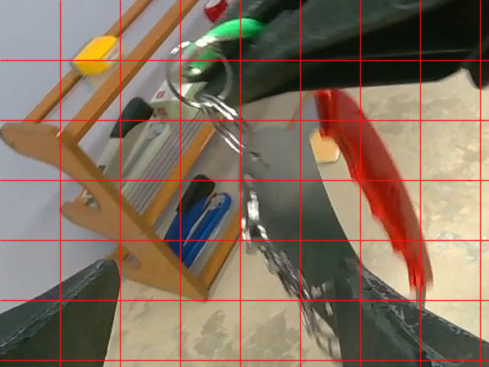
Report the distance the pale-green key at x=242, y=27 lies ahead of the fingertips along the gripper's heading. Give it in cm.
3.4
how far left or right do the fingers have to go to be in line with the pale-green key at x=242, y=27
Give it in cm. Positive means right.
0.6
